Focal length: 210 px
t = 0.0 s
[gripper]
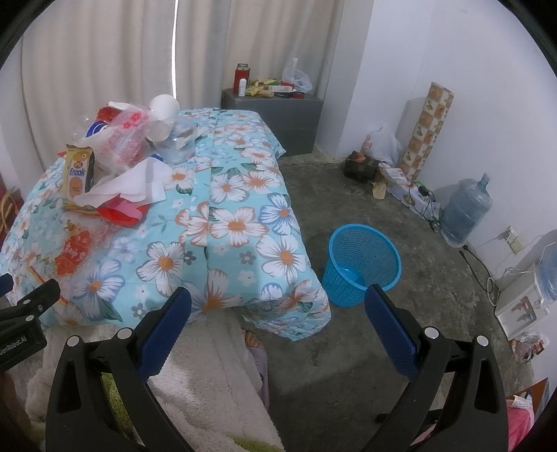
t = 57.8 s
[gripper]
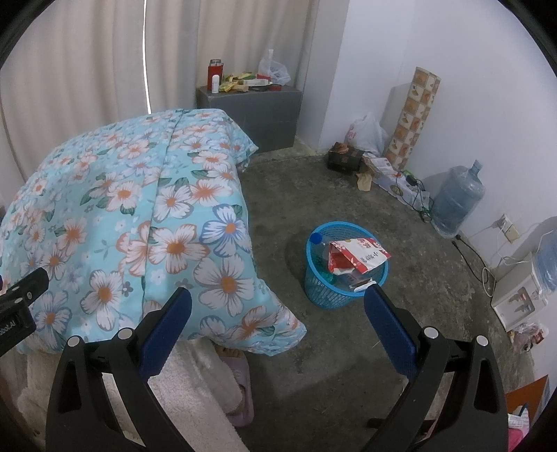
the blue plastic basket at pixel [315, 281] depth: 0.568 meters
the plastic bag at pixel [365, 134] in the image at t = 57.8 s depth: 1.234 meters
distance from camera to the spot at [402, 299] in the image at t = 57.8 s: 0.715 meters
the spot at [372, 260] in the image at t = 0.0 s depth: 0.718 meters
